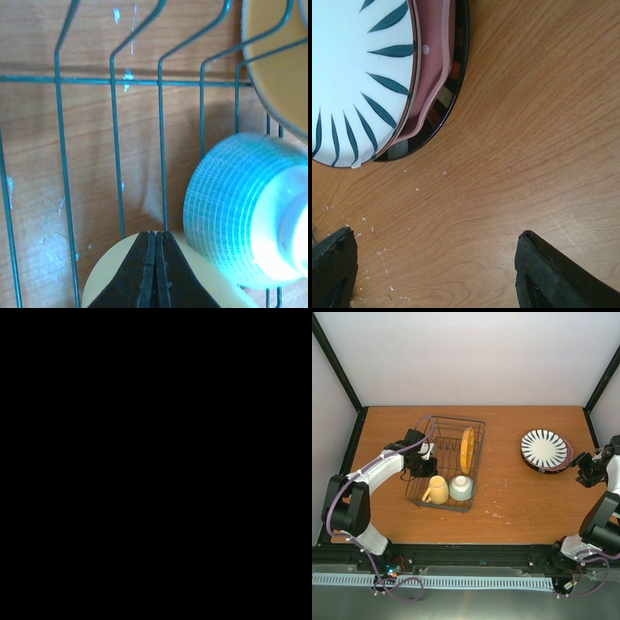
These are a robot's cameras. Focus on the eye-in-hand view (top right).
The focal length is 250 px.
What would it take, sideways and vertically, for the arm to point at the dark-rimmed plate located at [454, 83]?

The planar move that aligns the end effector with the dark-rimmed plate located at [454, 83] is 1.2 centimetres to the right and 3.4 centimetres up.

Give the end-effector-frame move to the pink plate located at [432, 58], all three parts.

Seen from the gripper's frame, the fingertips reach the pink plate located at [432, 58] by moving 0.3 centimetres to the left, 5.2 centimetres up and 10.4 centimetres forward.

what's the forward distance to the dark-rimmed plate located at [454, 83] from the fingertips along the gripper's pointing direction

Only counting the approach direction, the dark-rimmed plate located at [454, 83] is forward of the fingertip plane by 10.9 centimetres.

